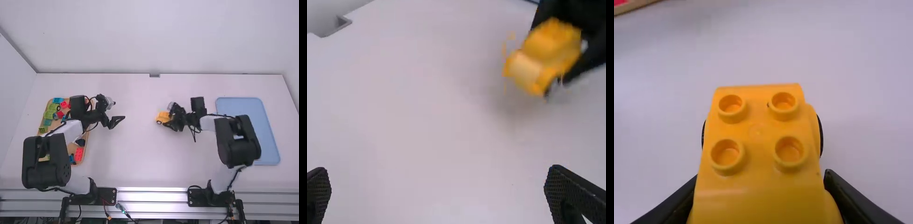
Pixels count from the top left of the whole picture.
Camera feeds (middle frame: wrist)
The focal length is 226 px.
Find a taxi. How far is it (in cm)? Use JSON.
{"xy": [544, 58], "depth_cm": 22.6}
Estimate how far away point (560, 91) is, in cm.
33.5
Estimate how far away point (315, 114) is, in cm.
27.5
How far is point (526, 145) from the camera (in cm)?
27.1
